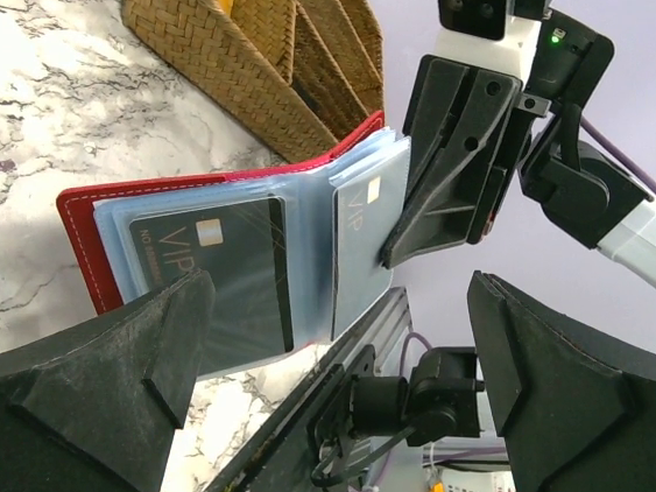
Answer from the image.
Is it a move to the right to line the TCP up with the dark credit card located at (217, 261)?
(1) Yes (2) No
(2) No
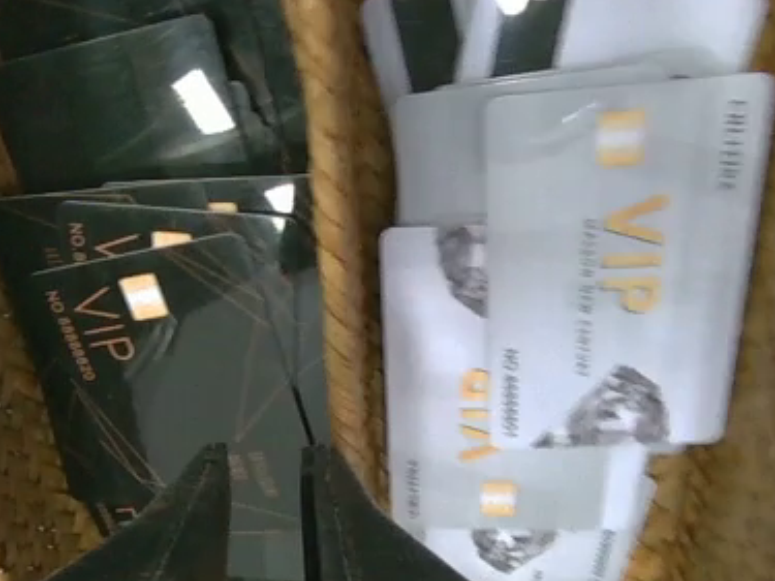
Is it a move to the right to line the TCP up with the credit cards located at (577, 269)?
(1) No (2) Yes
(2) Yes
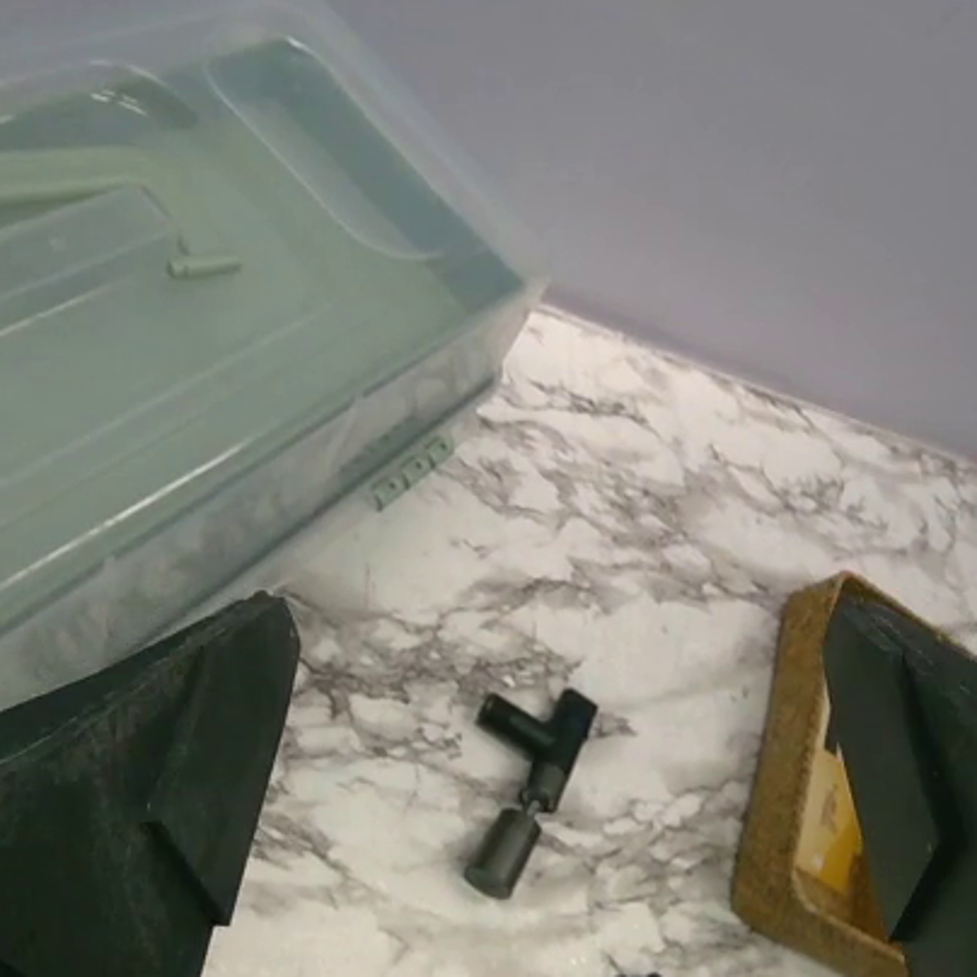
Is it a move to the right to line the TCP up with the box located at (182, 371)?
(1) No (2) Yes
(1) No
